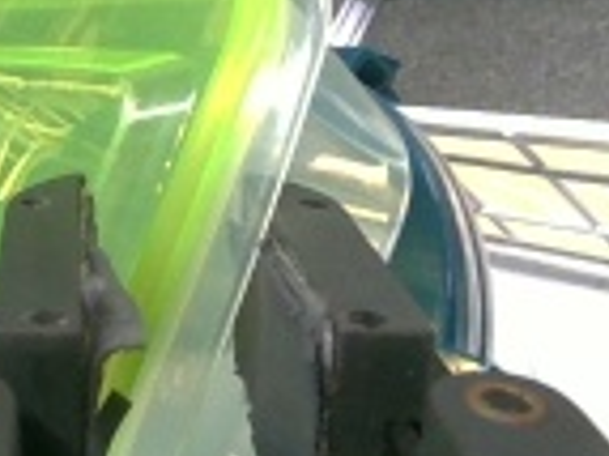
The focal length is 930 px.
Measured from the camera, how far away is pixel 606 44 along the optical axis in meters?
1.332

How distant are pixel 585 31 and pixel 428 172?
4.184ft

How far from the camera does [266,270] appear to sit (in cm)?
9.7

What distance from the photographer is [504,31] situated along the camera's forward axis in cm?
143.9

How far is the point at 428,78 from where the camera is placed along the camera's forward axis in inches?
58.14

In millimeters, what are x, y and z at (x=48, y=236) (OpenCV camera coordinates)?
(-26, 1, 91)

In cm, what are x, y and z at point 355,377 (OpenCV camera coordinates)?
(0.4, 1.2, 8.1)

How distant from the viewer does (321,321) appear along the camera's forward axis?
0.269 feet

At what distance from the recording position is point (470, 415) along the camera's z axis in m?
0.072

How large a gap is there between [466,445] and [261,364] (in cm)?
3.1

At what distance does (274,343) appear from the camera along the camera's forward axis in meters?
0.093

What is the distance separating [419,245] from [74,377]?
8.5 centimetres

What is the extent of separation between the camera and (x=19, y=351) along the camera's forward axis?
0.074 meters

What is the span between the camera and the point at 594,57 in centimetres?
133.3

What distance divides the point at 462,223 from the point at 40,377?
0.308 feet

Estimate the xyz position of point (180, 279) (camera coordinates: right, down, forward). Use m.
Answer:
(-0.013, 0.005, 0.099)
